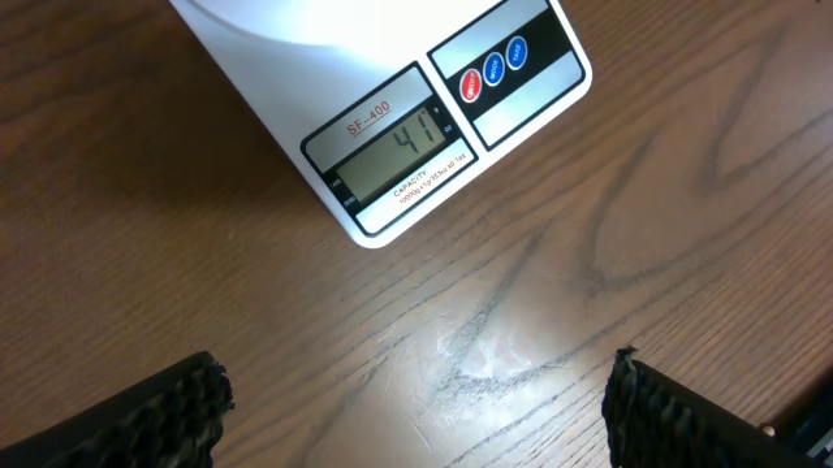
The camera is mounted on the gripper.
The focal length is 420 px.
<question>Tell me how the hand must move, in its own frame, to be at the scale at (x=397, y=89). Tell me briefly.</question>
<answer>Looks like 0.010 meters left, 0.047 meters up and 0.135 meters forward.</answer>
